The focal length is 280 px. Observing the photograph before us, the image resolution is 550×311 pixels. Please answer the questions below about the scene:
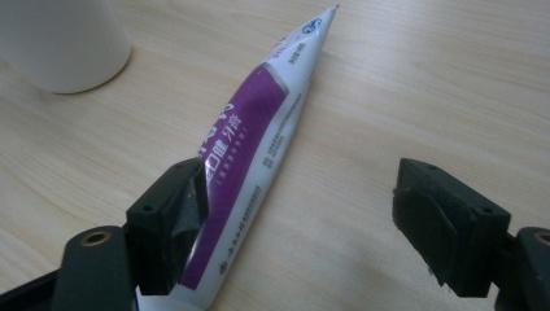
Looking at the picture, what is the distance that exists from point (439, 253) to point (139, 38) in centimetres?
23.8

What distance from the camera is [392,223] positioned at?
5.11 inches

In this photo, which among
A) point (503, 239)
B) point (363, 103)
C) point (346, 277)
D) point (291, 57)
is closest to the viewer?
point (503, 239)

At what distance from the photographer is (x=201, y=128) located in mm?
165

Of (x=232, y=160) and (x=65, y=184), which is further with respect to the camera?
(x=65, y=184)

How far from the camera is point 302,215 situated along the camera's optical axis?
0.134 metres

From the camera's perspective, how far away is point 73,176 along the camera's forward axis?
6.03 inches

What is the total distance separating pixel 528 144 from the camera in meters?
0.148

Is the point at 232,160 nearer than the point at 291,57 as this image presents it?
Yes

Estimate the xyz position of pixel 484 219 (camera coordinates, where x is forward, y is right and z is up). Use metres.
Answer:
(0.062, 0.047, -0.014)

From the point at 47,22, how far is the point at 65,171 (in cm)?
7.9

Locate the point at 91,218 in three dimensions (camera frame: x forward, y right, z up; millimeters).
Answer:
(139, -91, -31)

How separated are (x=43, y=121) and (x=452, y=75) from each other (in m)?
0.260

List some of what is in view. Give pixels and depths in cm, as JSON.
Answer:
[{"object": "tube", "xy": [253, 130], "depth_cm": 13.1}]

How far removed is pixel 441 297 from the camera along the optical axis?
11.3 cm

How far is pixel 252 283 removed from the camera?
0.119m

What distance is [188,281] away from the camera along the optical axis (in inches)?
3.87

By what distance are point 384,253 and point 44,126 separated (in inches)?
8.16
